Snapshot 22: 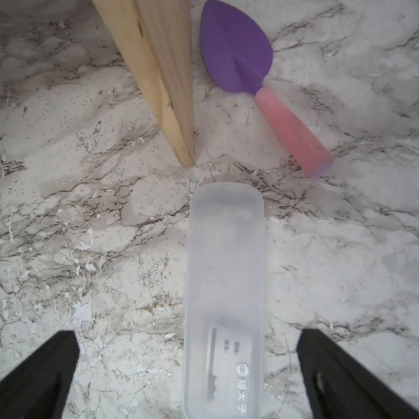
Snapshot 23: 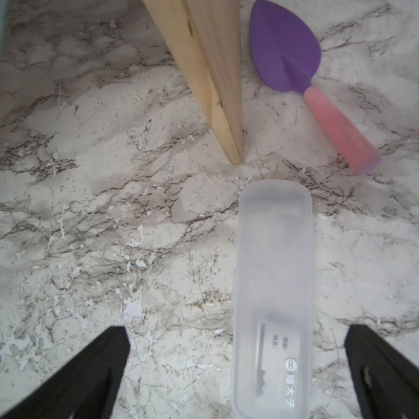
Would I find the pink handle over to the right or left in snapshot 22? Right.
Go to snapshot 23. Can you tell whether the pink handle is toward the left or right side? Right.
